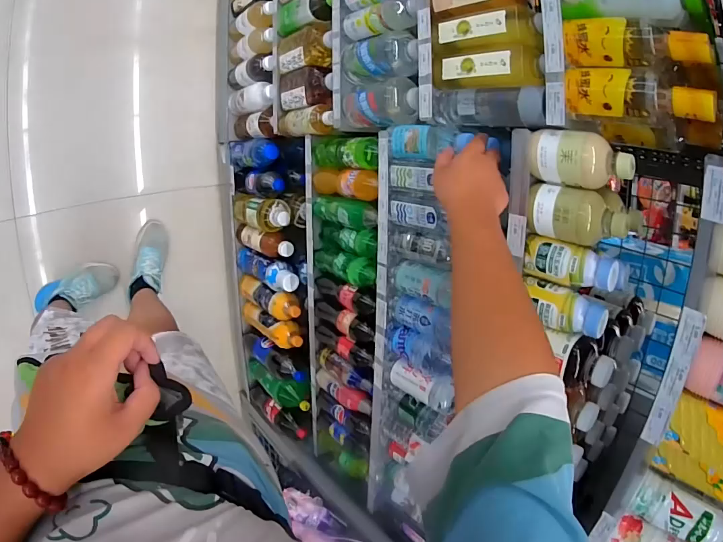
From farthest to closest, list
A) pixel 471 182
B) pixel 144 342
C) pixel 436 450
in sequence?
pixel 471 182
pixel 436 450
pixel 144 342

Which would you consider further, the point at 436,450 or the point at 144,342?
the point at 436,450

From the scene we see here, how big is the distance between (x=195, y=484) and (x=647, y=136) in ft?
2.155

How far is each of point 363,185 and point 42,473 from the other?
718 millimetres

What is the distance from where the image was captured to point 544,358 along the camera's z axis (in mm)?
325

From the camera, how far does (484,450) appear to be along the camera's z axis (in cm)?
27.6

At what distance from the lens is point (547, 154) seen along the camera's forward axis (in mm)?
450

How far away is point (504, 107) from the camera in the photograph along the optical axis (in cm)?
54.5

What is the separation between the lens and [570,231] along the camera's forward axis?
449 mm

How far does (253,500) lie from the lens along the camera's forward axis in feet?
1.079

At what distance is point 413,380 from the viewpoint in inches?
29.53

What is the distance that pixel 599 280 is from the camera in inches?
17.45

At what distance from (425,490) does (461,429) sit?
71 mm

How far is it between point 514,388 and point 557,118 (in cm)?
31.9

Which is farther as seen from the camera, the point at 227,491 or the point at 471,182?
the point at 471,182

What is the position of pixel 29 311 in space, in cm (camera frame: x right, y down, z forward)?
(-99.8, 11.1, 94.7)

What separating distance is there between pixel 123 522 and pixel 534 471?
0.291 metres

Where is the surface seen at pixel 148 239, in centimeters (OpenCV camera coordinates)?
(-65.1, -10.3, 115.2)

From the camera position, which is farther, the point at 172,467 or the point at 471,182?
the point at 471,182

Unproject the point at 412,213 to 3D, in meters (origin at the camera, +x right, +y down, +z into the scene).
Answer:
(0.085, -0.095, 0.677)

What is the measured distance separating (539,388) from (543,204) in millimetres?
259

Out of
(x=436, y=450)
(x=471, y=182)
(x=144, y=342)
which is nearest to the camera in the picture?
(x=144, y=342)

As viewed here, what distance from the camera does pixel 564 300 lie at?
1.566 ft
